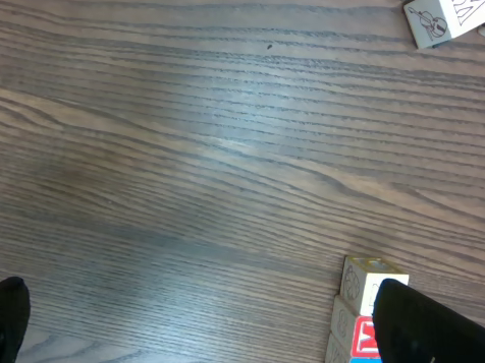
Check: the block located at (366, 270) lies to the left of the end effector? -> no
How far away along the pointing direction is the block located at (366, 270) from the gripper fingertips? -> The block located at (366, 270): 3.9 inches.
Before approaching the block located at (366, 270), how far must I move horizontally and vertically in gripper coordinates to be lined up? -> The gripper should go 4.4 inches right and 3.0 inches down.
